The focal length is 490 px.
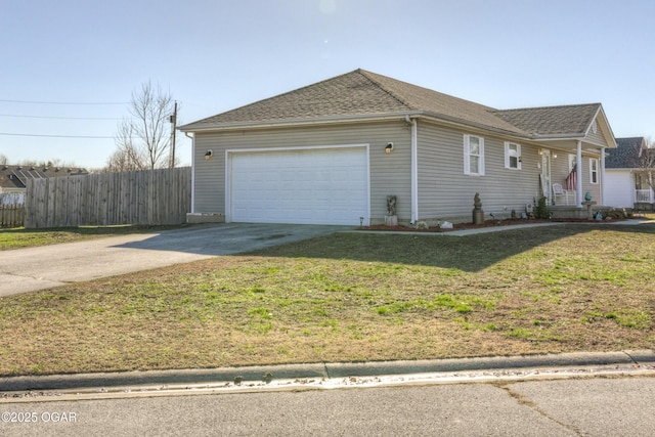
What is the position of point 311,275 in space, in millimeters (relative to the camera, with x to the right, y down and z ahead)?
(-250, 904, 7727)

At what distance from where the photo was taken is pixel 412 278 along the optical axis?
294 inches

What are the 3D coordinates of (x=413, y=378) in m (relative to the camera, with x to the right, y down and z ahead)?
(0.72, 1.33, 4.09)

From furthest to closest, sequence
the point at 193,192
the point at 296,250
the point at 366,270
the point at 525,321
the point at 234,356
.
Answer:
the point at 193,192 > the point at 296,250 > the point at 366,270 > the point at 525,321 > the point at 234,356

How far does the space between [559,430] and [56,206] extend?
2120cm

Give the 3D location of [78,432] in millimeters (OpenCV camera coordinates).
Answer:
(-1606, 1378, 3158)

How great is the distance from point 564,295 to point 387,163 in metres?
8.07

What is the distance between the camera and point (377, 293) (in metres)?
6.68

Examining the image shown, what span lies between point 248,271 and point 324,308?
247cm

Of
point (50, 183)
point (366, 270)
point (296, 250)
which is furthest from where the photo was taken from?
point (50, 183)

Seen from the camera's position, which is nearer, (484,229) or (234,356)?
(234,356)

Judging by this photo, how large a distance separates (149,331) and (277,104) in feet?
41.5

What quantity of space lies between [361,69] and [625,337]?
15519 millimetres

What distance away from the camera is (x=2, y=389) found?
387 cm

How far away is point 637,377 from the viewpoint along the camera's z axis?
4074 millimetres

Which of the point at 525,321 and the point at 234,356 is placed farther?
the point at 525,321

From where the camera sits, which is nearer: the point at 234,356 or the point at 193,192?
the point at 234,356

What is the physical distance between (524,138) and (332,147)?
8.16m

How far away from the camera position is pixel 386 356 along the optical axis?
14.3 feet

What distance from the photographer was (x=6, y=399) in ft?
12.2

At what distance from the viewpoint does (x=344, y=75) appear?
60.8 ft

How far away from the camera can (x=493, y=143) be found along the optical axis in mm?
17344

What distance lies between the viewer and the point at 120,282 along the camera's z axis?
732 cm
